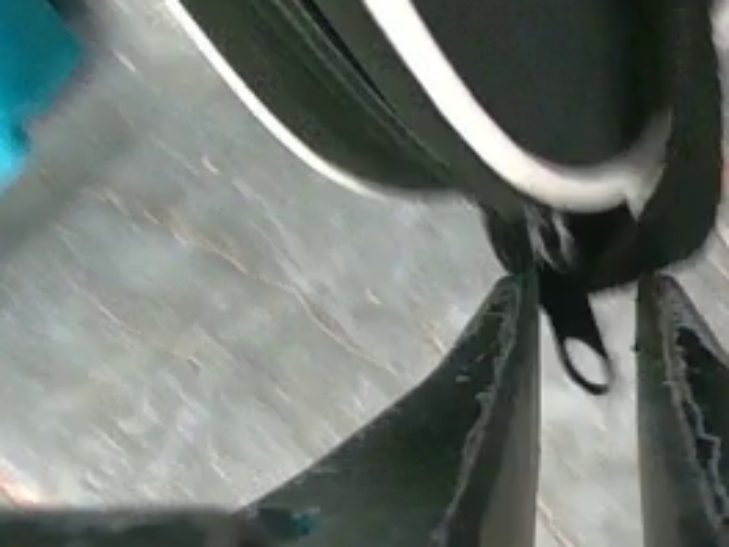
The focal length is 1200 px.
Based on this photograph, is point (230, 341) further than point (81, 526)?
Yes

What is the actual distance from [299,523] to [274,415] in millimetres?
166

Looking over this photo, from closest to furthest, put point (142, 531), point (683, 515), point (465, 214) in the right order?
point (142, 531) → point (683, 515) → point (465, 214)

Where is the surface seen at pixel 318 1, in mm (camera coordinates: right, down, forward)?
(-4, -24, 104)

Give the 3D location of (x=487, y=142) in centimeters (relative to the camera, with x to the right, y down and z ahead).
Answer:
(1.2, -1.2, 11.1)

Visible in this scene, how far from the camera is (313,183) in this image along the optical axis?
216 millimetres

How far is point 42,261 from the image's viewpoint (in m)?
0.229

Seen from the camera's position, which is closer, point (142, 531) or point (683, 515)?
point (142, 531)

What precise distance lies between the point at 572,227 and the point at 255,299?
0.362ft

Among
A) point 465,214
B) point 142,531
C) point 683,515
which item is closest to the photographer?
point 142,531

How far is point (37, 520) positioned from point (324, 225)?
18.3 cm

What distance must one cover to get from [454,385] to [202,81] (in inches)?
4.61

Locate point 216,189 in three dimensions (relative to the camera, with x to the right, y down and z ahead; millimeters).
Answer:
(-25, -15, 219)

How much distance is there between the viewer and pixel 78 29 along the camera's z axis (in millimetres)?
207

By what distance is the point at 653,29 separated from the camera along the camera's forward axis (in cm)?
12.4

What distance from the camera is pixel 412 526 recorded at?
0.076m

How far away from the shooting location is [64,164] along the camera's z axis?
21.9 centimetres

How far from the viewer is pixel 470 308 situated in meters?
0.226

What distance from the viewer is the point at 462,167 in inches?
4.52

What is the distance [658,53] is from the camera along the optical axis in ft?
0.409

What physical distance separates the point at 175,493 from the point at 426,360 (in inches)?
2.30

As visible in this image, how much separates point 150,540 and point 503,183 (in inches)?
3.26
